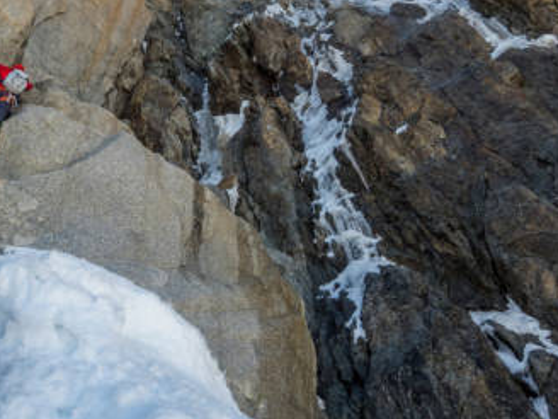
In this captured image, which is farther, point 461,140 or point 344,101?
point 344,101

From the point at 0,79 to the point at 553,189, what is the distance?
63.6ft

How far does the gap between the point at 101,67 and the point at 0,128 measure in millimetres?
11200

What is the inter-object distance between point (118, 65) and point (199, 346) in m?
17.9

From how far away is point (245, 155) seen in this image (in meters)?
25.5

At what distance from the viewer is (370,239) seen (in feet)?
70.0

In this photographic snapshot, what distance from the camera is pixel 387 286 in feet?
59.3

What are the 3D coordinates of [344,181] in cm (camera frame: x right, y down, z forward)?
(325, -147, 2363)

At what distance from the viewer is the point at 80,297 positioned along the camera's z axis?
892 centimetres

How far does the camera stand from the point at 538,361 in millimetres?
14804

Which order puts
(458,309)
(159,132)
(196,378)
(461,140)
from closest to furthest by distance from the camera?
(196,378) → (458,309) → (461,140) → (159,132)

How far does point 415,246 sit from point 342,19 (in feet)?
61.0

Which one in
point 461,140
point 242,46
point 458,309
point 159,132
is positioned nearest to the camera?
point 458,309

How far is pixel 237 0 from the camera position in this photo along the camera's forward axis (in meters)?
39.5

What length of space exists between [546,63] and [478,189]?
8992mm

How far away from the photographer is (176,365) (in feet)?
30.3

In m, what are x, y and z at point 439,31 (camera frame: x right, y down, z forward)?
(9.46, -10.47, 26.98)

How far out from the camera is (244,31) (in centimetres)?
3092

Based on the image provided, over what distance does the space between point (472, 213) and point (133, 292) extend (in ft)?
46.8

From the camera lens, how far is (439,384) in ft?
48.4

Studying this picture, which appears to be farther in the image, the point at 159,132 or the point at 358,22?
the point at 358,22

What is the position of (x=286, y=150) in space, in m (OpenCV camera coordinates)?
(0.43, -3.17, 25.08)

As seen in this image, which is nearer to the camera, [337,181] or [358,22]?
[337,181]
